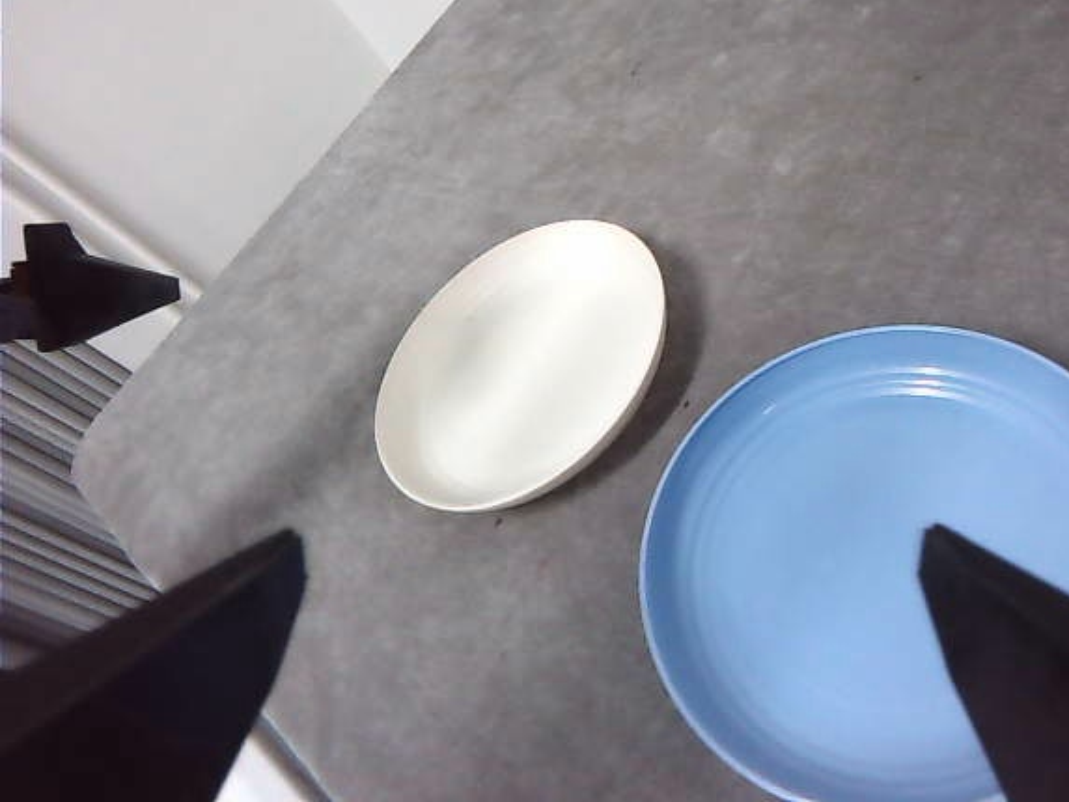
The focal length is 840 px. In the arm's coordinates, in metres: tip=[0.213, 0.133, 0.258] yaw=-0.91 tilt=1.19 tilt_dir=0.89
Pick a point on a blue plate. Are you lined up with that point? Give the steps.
Blue plate: pixel (793, 644)
Going straight down, the gripper lands: below the image
Error right in the image ~ -0.043 m
Error up in the image ~ 0.084 m
Image right, in the arm's axes = (cos(yaw), sin(yaw)) = (cos(-0.91), sin(-0.91)) = (0.614, -0.790)
Image up, in the arm's axes = (-sin(yaw), cos(yaw)) = (0.790, 0.614)
Move = error right * image right + error up * image up = -0.043 * (0.614, -0.790) + 0.084 * (0.790, 0.614) = (0.040, 0.086) m
Target = tip + move = (0.213, 0.133) + (0.040, 0.086) = (0.253, 0.219) m
Length of the move = sqrt(0.040**2 + 0.086**2) = 0.095 m
Lined up (within 0.02 m)? 0.095 >= 0.02, so no
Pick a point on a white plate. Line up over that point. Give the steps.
White plate: pixel (519, 372)
Going straight down, the gripper lands: below the image
Error right in the image ~ -0.186 m
Error up in the image ~ 0.284 m
Image right, in the arm's axes = (cos(yaw), sin(yaw)) = (cos(-0.91), sin(-0.91)) = (0.614, -0.790)
Image up, in the arm's axes = (-sin(yaw), cos(yaw)) = (0.790, 0.614)
Move = error right * image right + error up * image up = -0.186 * (0.614, -0.790) + 0.284 * (0.790, 0.614) = (0.110, 0.321) m
Target = tip + move = (0.213, 0.133) + (0.110, 0.321) = (0.323, 0.454) m
Length of the move = sqrt(0.110**2 + 0.321**2) = 0.339 m
Lined up already (within 0.02 m)? 0.339 >= 0.02, so no
